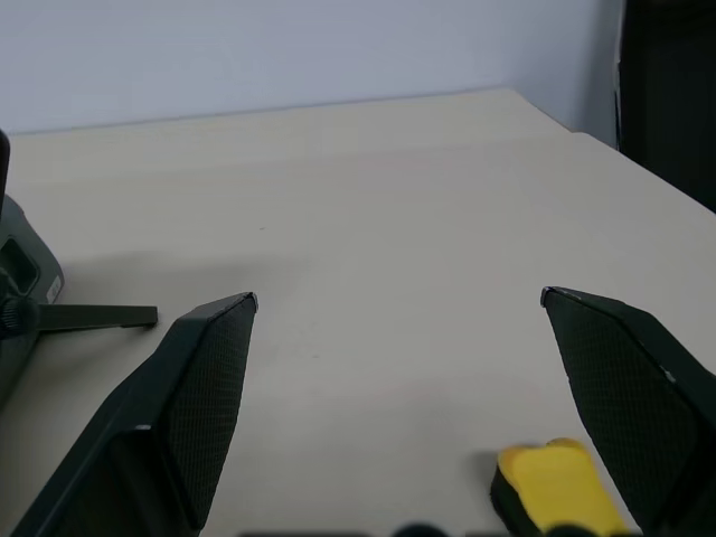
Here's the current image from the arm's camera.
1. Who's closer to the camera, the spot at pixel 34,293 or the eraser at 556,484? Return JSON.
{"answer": "eraser at 556,484"}
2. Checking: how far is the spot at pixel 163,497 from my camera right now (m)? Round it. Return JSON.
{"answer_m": 0.06}
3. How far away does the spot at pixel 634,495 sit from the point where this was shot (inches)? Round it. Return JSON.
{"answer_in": 3}
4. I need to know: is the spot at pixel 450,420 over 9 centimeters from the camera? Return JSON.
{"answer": true}
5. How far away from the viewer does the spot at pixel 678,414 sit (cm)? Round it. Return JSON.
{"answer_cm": 6}
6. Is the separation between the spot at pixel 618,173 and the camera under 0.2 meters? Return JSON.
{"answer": false}
